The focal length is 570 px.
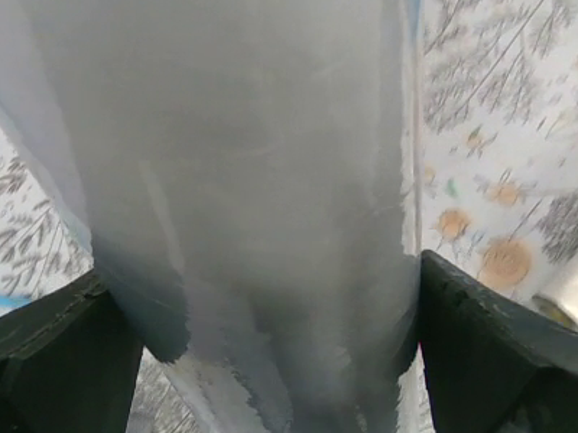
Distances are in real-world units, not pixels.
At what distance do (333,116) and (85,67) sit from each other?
31 millimetres

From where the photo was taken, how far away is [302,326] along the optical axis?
9.8cm

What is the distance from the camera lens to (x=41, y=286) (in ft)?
1.396

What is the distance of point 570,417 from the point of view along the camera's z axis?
6.8cm

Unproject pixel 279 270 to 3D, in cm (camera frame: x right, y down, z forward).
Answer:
(-0.1, 0.8, 8.8)

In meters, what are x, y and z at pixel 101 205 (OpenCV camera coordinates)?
(-0.028, -0.002, 0.085)

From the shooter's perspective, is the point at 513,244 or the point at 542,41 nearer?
the point at 513,244

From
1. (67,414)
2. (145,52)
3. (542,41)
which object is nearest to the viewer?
(145,52)

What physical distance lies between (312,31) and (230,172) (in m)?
0.022

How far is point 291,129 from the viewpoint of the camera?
7.2 centimetres

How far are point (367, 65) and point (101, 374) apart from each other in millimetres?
79

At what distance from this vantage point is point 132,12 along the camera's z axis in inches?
2.39

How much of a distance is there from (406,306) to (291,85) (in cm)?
6.2

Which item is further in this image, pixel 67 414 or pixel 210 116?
pixel 67 414

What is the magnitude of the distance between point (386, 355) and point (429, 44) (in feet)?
1.056

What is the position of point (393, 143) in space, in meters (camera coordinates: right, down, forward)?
(0.015, -0.011, 0.083)

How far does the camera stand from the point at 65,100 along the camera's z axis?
0.233 feet

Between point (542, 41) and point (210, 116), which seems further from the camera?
point (542, 41)

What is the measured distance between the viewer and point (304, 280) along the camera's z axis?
0.090 metres

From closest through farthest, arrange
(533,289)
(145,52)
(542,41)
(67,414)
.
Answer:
(145,52) → (67,414) → (533,289) → (542,41)

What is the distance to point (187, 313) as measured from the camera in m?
0.099

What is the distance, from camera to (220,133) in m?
0.071

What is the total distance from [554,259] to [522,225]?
0.087 ft
